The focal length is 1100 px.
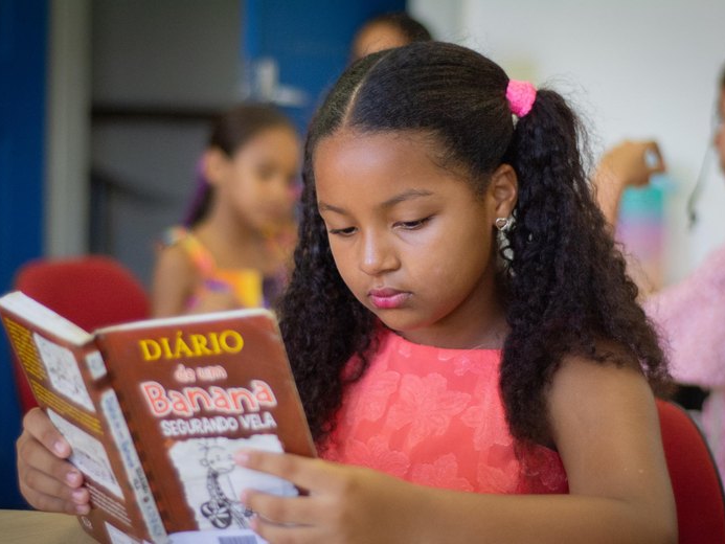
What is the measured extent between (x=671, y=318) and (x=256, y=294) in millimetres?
1261

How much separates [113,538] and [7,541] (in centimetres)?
14

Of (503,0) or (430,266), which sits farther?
(503,0)

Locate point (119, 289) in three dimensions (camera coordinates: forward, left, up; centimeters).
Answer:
(256, 56, -4)

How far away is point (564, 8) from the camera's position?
12.3 feet

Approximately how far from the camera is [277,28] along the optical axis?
4146 millimetres

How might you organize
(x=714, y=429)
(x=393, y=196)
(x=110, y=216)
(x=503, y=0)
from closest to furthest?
1. (x=393, y=196)
2. (x=714, y=429)
3. (x=503, y=0)
4. (x=110, y=216)

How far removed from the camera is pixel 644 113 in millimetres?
3479

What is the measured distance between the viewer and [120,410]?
3.05 ft

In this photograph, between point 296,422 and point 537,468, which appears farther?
point 537,468

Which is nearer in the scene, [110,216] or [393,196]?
[393,196]

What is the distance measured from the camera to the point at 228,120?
3152mm

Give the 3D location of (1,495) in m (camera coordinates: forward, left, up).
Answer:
(3.71, 1.21, -0.75)

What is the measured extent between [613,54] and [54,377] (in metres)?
2.91

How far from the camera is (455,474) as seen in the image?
122 centimetres

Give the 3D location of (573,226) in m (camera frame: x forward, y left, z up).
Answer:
(1.22, -0.23, 0.05)

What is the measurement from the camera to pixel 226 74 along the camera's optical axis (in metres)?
5.13

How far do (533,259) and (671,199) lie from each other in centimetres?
231

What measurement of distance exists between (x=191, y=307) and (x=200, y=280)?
0.32 ft

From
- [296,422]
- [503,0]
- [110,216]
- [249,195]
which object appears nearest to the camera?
[296,422]

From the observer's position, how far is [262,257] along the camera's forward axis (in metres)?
3.08

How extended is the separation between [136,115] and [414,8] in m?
1.41

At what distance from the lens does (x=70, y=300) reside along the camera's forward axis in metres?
2.44
